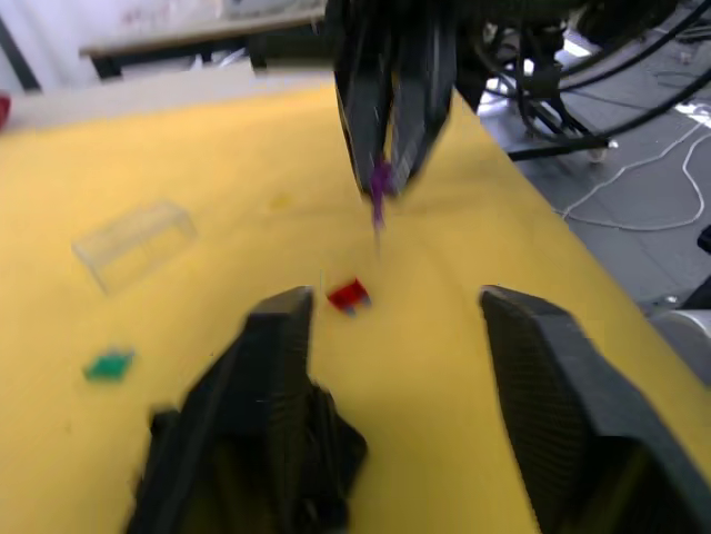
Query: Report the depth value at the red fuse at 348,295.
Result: Roughly 9.1 in.
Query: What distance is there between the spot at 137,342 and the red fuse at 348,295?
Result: Roughly 4.7 in.
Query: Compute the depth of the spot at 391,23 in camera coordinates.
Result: Roughly 5.4 in.
